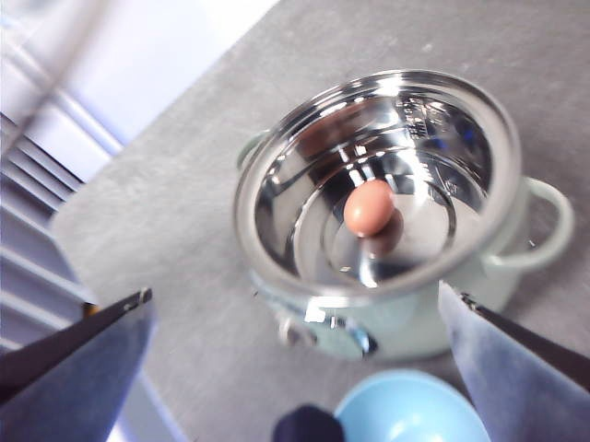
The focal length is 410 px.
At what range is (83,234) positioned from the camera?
27.17 inches

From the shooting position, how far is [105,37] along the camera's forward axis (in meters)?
1.268

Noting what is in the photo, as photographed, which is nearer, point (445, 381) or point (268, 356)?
point (445, 381)

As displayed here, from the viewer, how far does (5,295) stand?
1370 millimetres

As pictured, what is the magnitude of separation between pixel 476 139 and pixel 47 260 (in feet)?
5.149

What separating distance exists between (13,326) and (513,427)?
1686 mm

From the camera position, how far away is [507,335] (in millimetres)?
100

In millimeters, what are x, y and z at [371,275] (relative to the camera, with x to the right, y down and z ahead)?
(68, 54, 403)

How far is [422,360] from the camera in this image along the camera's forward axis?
366 millimetres

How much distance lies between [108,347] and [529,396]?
96mm

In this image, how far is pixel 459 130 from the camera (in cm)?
35.7

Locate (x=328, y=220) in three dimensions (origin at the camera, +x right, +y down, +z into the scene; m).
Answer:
(0.028, 0.001, 0.439)

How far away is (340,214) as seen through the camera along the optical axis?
0.442m

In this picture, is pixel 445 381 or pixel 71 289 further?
pixel 71 289

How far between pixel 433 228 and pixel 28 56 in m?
1.290

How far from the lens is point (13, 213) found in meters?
1.355

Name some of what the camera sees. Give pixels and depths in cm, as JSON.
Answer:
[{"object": "brown egg", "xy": [369, 207], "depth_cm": 37.8}]

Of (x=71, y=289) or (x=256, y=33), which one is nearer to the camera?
(x=256, y=33)
